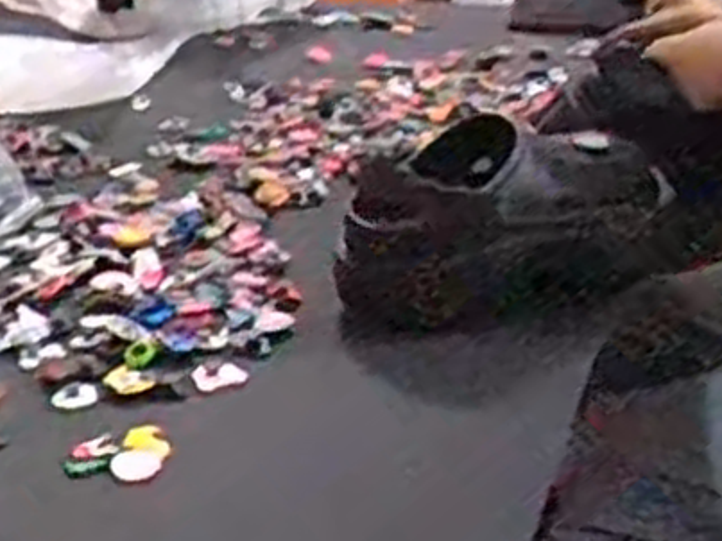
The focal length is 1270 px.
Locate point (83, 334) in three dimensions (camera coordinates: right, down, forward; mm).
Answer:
(-180, 41, 817)

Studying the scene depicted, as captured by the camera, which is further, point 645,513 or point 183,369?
point 645,513

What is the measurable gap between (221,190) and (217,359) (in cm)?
30.0

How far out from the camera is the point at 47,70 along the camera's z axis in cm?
137.1

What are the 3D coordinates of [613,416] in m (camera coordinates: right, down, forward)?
(0.230, 0.134, 1.173)

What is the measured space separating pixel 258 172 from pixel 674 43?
35.8 centimetres

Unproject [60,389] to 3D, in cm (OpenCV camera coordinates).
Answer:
(-18.1, 7.1, 75.6)

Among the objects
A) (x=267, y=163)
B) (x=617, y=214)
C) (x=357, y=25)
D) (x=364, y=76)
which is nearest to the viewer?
(x=617, y=214)

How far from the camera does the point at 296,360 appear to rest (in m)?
0.800

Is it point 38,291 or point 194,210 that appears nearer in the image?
point 38,291

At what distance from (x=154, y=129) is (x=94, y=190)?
0.156 meters

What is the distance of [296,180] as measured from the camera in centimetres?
107.9

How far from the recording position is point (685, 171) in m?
1.184

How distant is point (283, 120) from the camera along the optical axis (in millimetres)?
1215

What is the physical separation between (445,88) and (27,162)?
16.94 inches

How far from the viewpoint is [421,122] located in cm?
120.5

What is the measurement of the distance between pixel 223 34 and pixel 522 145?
0.805 metres

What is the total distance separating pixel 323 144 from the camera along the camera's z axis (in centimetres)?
116.6

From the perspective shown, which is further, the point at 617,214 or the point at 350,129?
the point at 350,129

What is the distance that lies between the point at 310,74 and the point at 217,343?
58.6cm

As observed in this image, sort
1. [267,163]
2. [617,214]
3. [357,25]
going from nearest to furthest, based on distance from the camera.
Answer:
[617,214] < [267,163] < [357,25]

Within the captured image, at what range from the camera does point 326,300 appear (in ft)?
2.836

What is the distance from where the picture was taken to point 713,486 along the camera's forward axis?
1169 millimetres
